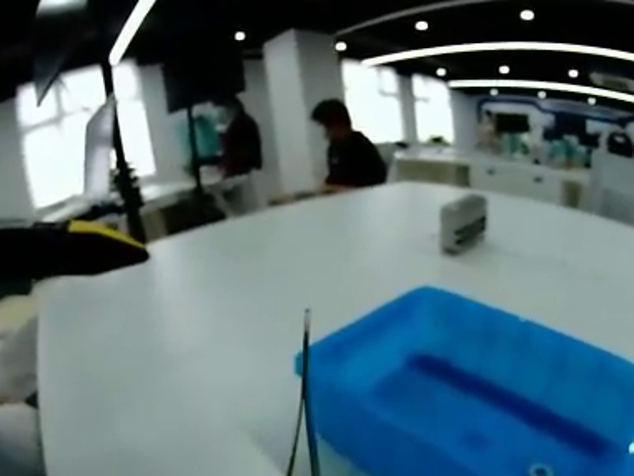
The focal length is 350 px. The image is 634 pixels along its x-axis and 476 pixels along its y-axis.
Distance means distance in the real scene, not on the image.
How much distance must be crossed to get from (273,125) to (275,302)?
13.414 feet

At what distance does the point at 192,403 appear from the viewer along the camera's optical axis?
20.9 centimetres

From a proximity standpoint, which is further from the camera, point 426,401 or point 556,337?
point 426,401

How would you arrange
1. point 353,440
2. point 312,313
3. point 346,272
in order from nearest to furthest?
1. point 353,440
2. point 312,313
3. point 346,272

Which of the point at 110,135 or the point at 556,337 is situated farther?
the point at 110,135

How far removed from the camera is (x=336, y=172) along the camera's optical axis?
2.031 meters

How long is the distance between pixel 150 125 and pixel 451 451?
424.9 cm

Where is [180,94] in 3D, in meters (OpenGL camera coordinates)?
(-0.686, 0.795, -1.670)

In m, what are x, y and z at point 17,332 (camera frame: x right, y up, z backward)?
(-0.877, -0.216, -0.738)

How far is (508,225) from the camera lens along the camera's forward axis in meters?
0.621

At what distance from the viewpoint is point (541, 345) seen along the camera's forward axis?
17.1 cm

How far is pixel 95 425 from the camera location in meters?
0.183

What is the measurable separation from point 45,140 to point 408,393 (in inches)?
158.68

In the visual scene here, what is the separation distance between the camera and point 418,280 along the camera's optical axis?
0.384m

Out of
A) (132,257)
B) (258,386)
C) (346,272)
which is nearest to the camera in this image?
(132,257)

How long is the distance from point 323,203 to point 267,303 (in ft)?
1.834

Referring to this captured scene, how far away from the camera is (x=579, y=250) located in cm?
48.0

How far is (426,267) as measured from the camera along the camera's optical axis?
16.71 inches

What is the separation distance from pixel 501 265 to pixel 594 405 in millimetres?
294

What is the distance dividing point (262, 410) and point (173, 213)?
8.575ft

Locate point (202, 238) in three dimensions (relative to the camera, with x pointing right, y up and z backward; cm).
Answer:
(-22.0, 0.4, -66.1)

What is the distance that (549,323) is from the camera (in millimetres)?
273
